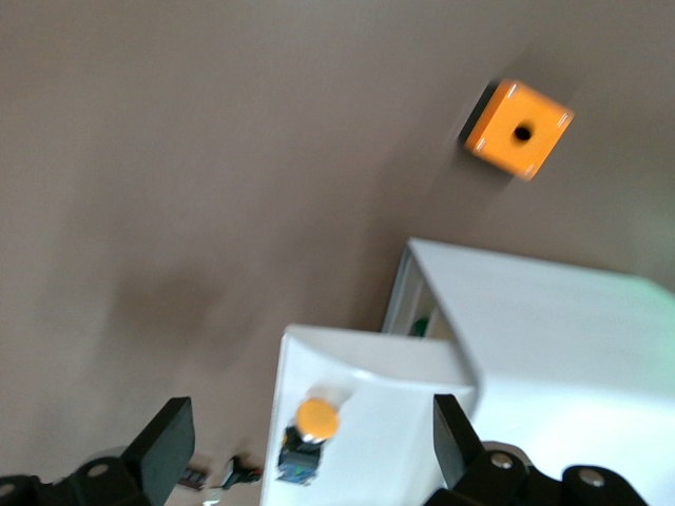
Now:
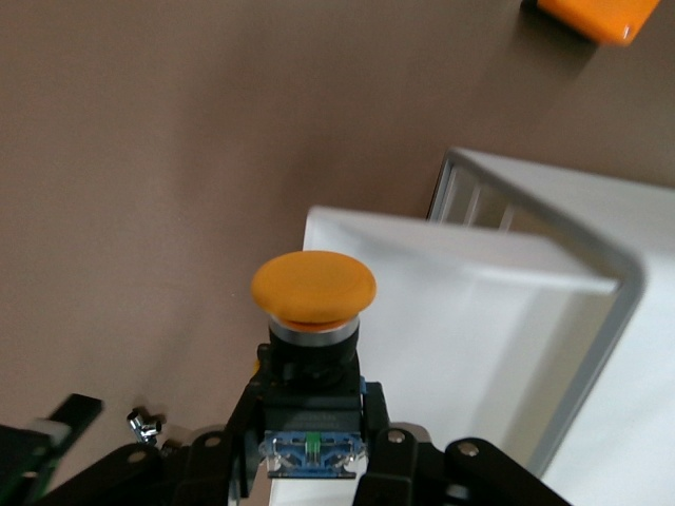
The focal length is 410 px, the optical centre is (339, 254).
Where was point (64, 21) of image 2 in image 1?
[115, 149]
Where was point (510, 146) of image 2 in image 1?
[456, 236]
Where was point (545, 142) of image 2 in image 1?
[484, 234]
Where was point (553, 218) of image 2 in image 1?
[452, 329]
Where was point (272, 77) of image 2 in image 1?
[269, 187]
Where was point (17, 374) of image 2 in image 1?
[57, 403]
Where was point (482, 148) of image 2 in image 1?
[434, 237]
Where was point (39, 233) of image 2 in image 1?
[83, 296]
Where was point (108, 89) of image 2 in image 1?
[143, 194]
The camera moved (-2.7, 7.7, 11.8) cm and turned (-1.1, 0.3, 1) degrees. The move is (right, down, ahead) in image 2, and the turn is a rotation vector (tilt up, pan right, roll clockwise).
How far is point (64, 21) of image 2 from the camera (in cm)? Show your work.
In image 1: (115, 149)
Lens distortion: small
With the camera's turn undone = (115, 149) rotated by (1.1, -0.3, -1) degrees = (109, 144)
Disparity in y = 144 − 21 = 123 px
Pixels from centre = 144 − 254 = -110 px
Depth = (focal length × move down − pixels from centre × move ahead) ÷ disparity = (410 × 7.7 − (-110) × 11.8) ÷ 123 = (3157 − (-1298)) ÷ 123 = 4455 ÷ 123 = 36.2 cm
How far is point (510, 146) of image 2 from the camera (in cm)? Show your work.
In image 1: (456, 236)
Lens distortion: small
With the camera's turn undone = (456, 236) rotated by (1.1, -0.3, -1) degrees = (453, 226)
Disparity in y = 226 − 146 = 80 px
Pixels from centre = 226 − 254 = -28 px
Depth = (focal length × move down − pixels from centre × move ahead) ÷ disparity = (410 × 7.7 − (-28) × 11.8) ÷ 80 = (3157 − (-330.4)) ÷ 80 = 3487.4 ÷ 80 = 43.6 cm
